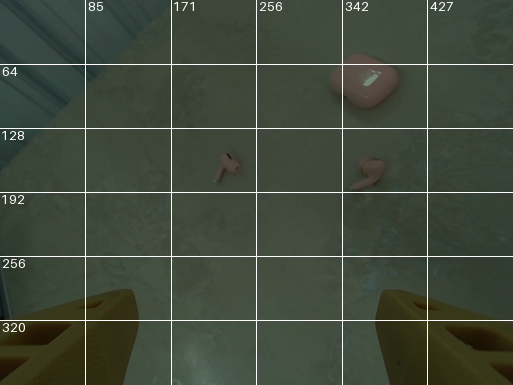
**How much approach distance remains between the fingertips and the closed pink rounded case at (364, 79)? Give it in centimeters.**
Close to 23.0 cm.

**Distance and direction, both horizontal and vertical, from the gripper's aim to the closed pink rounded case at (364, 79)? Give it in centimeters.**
About 9.5 cm right and 3.4 cm up.

